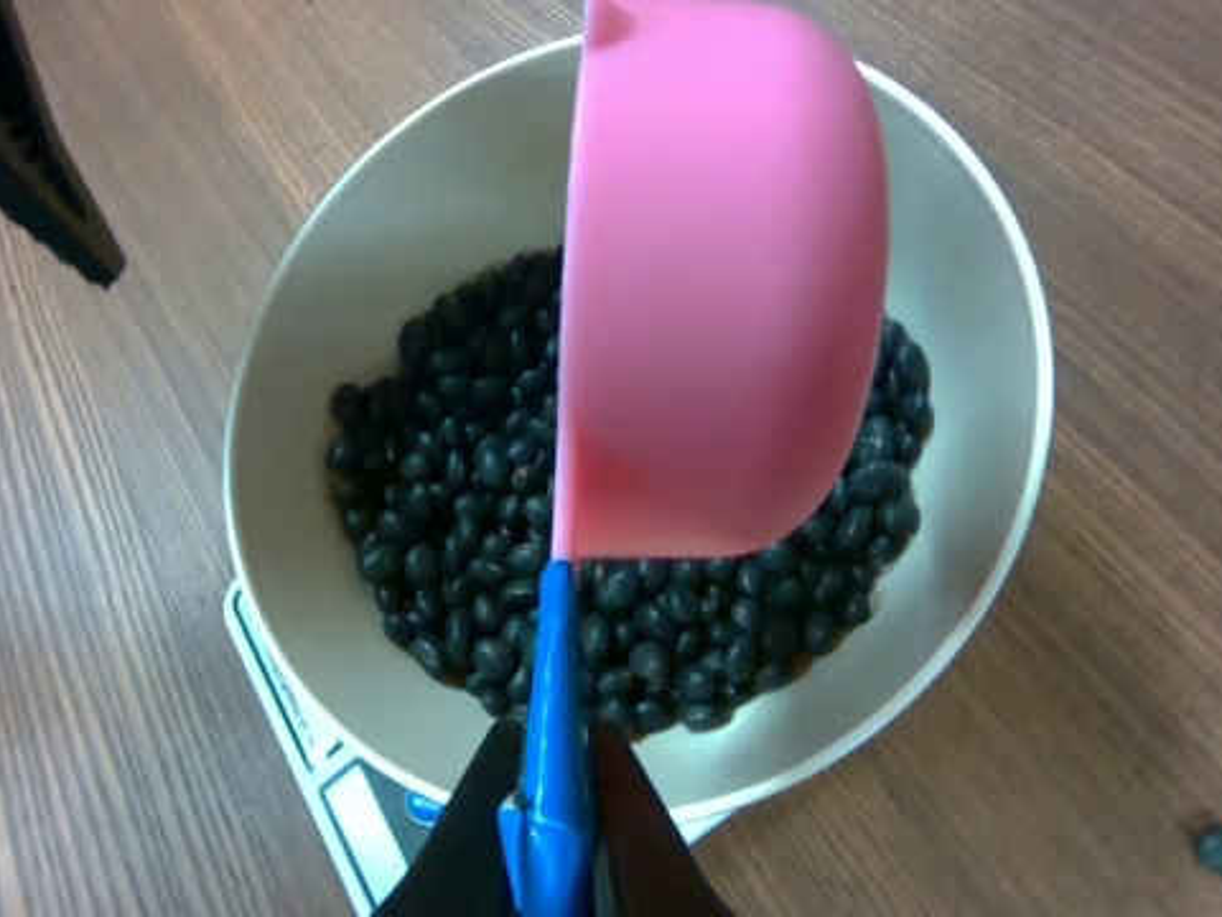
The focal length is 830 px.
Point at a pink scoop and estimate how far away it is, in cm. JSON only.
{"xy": [729, 238], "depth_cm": 9.2}
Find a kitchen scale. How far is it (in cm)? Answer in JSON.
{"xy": [372, 816], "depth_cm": 24.2}
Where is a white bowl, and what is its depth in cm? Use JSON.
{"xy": [446, 202], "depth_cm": 21.3}
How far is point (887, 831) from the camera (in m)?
0.21
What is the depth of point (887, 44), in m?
0.28
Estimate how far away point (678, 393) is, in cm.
9.5
